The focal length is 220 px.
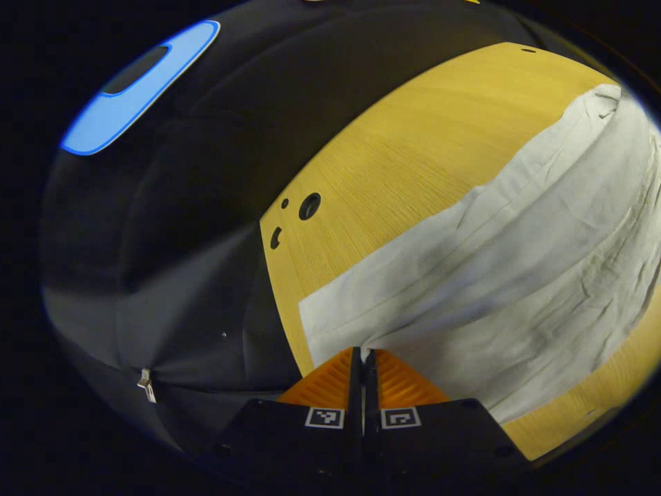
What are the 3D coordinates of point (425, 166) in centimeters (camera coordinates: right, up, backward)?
(12.0, 12.3, -25.1)

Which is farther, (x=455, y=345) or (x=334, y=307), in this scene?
(x=334, y=307)

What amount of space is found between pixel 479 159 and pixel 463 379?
0.865ft

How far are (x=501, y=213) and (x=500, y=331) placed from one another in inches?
4.43

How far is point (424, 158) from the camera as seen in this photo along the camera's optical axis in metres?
0.257

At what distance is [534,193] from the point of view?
12.7 centimetres

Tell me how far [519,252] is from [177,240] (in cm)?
55.9

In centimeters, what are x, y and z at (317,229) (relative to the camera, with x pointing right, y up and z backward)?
(-2.1, 3.3, -34.7)

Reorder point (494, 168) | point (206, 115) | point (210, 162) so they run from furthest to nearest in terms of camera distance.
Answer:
point (210, 162), point (206, 115), point (494, 168)

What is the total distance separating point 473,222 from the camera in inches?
6.41

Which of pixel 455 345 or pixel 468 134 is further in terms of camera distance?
pixel 468 134

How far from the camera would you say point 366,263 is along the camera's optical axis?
0.790 feet

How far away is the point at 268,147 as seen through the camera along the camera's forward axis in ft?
1.229

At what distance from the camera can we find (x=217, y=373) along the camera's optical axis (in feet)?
1.360

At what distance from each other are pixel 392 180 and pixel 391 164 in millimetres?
38

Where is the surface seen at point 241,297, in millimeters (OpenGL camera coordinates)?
(-225, -135, -505)

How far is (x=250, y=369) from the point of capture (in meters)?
0.466

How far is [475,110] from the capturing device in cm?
21.9

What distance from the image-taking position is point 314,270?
315mm

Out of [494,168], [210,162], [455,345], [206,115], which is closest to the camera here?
[455,345]

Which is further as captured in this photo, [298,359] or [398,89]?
[398,89]

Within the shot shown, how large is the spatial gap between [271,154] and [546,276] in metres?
0.467

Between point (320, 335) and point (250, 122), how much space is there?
0.389 m
